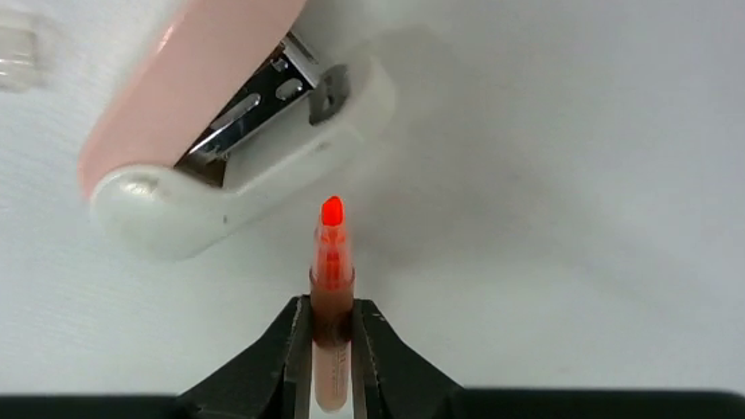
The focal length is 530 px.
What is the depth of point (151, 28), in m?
0.104
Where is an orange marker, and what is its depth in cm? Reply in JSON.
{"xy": [332, 275], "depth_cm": 12.5}
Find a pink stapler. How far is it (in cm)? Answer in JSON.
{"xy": [231, 118], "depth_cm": 9.6}
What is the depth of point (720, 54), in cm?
11.3
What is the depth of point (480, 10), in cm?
10.4
